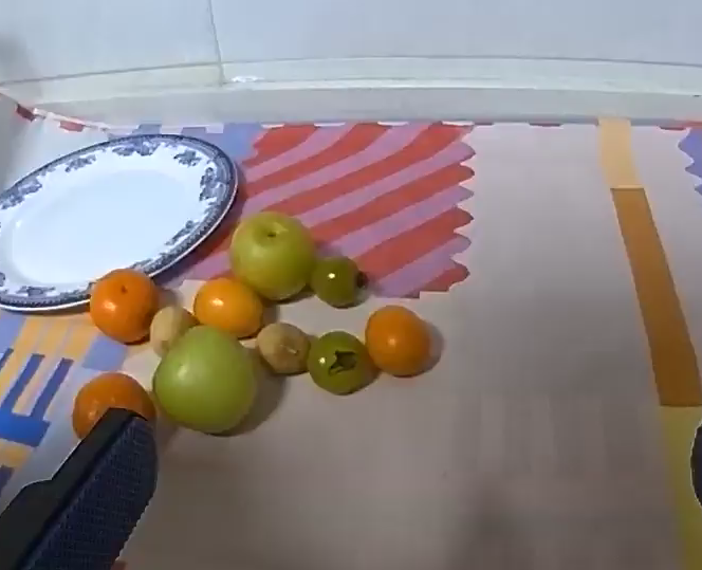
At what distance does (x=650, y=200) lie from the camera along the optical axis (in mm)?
412

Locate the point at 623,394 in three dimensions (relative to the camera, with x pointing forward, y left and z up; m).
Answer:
(0.295, -0.131, -0.056)

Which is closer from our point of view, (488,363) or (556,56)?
(488,363)

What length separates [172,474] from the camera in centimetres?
29.2

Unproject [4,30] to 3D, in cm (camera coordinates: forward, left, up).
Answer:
(53.8, 34.6, 23.6)

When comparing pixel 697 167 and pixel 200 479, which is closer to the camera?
pixel 200 479

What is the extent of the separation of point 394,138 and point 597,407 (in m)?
0.283

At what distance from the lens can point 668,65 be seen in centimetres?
44.5

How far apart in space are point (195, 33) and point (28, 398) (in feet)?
1.078

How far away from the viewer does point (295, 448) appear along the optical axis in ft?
0.976

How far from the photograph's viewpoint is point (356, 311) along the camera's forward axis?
0.366m

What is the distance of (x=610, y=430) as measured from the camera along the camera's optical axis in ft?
0.923

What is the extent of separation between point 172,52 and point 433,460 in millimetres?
414

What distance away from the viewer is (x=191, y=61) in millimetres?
528

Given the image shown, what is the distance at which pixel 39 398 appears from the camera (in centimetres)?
33.6

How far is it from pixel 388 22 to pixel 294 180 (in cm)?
14.2

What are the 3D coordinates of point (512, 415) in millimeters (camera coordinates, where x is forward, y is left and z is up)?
(298, -75, -62)

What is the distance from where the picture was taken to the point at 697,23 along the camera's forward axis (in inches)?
16.39

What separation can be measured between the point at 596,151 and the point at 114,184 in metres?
0.380

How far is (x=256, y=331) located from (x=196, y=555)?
0.435ft

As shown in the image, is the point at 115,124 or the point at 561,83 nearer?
the point at 561,83

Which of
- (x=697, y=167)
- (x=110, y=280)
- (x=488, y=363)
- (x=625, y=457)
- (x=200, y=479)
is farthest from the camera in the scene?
(x=697, y=167)

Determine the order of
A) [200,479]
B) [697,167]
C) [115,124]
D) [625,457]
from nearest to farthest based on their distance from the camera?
[625,457]
[200,479]
[697,167]
[115,124]
